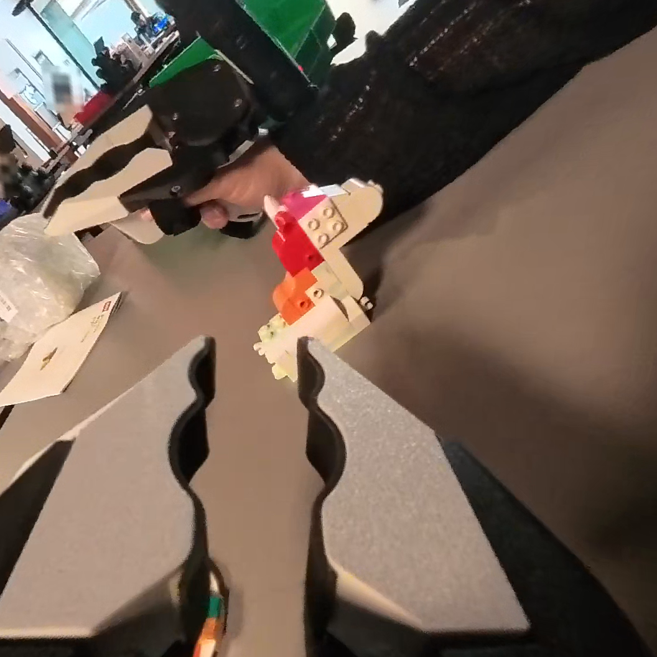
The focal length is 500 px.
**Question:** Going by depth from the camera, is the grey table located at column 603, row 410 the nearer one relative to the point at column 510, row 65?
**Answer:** yes

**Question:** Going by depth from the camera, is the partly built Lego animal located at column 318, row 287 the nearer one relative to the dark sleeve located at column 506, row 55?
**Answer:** yes

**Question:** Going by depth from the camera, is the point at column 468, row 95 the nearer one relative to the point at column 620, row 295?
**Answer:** no

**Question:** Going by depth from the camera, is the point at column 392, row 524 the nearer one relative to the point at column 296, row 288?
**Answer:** yes

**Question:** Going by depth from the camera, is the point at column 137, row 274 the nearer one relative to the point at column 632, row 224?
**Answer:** no

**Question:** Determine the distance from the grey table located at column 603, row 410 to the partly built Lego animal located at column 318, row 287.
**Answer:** around 5.0 inches

